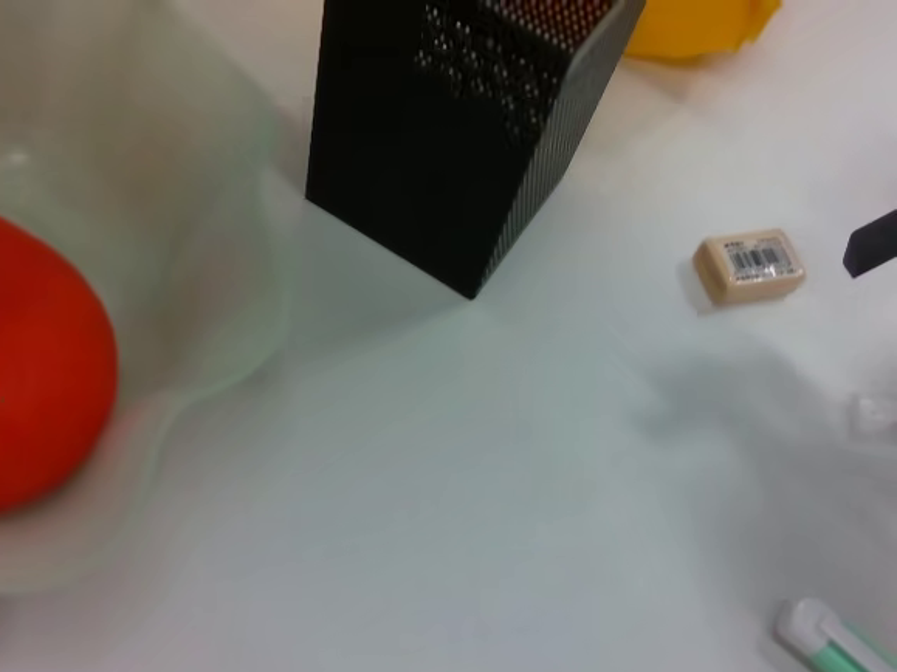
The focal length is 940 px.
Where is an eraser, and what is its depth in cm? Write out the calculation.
Pixel: (753, 267)
Edge pixels: (698, 274), (800, 260)
Apparent size = sqrt((800 - 698)^2 + (274 - 260)^2) = 103 px
True size: about 3.5 cm
Depth = focal length * true size / apparent size = 940 * 3.5 / 103 = 31.9 cm
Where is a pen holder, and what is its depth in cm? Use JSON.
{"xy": [454, 104], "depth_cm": 25.8}
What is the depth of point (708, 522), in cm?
29.6
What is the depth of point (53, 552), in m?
0.221
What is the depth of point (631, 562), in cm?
28.6
